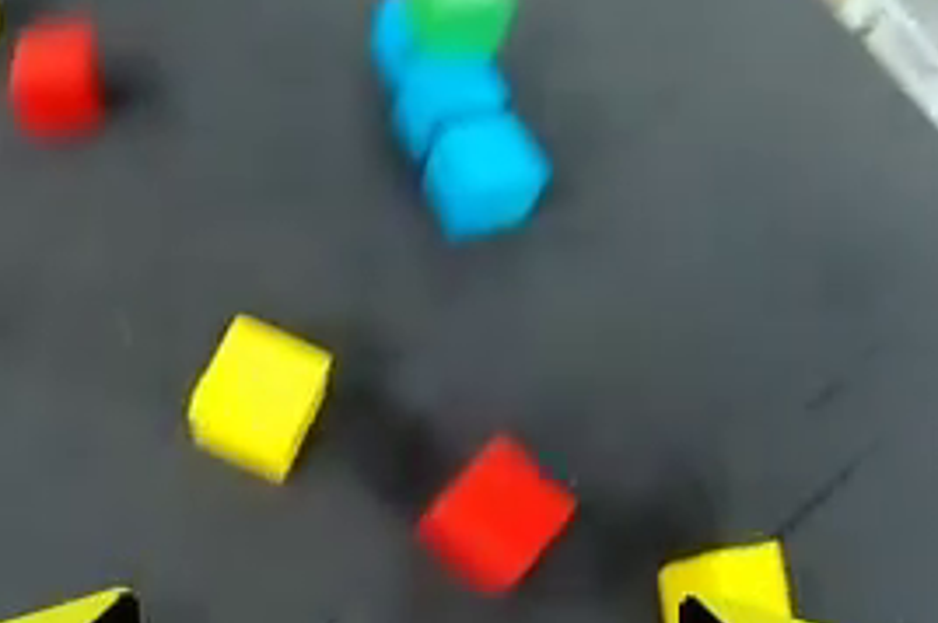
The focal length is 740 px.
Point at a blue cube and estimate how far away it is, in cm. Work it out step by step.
Location: (488, 173)
Endpoints: (429, 202), (539, 147)
Size in pixels = √((539 - 429)² + (202 - 147)²) = 123 px
True size ≈ 4.4 cm
Distance = focal length × true size / size in pixels = 740 × 4.4 / 123 = 26.5 cm
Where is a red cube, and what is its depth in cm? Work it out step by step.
Location: (502, 509)
Endpoints: (456, 482), (537, 554)
Size in pixels = √((537 - 456)² + (554 - 482)²) = 108 px
True size ≈ 3.0 cm
Distance = focal length × true size / size in pixels = 740 × 3.0 / 108 = 20.6 cm
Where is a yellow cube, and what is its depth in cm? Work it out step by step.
Location: (253, 404)
Endpoints: (205, 373), (310, 422)
Size in pixels = √((310 - 205)² + (422 - 373)²) = 116 px
True size ≈ 3.2 cm
Distance = focal length × true size / size in pixels = 740 × 3.2 / 116 = 20.4 cm
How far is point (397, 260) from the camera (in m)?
0.261
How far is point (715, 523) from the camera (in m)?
0.240
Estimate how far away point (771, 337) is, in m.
0.282
